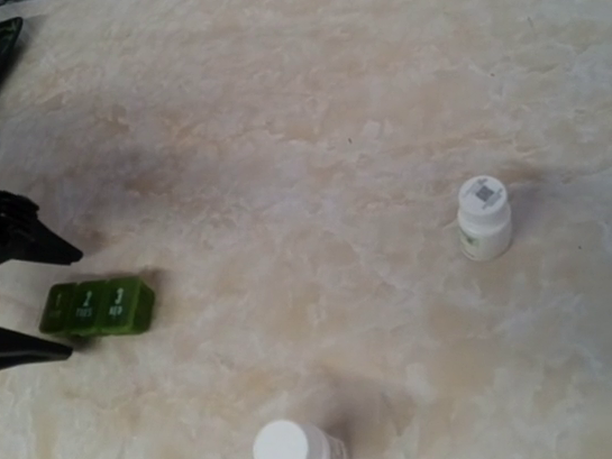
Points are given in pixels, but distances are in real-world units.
What distance is there between pixel (61, 293) and pixel (246, 409)?
Answer:
~174mm.
Quick one: depth of pixel (421, 348)?
Answer:
~320mm.
What depth would a depth sensor at the camera report for pixel (152, 278)?
Answer:
~416mm.
I'd like the distance from the camera to pixel (24, 72).
Answer:
~652mm.
Pixel (198, 145) is how far from the camera?
Answer:
~466mm.
Work out how far pixel (61, 293) is from the camera's viewpoint.
Answer:
~409mm.
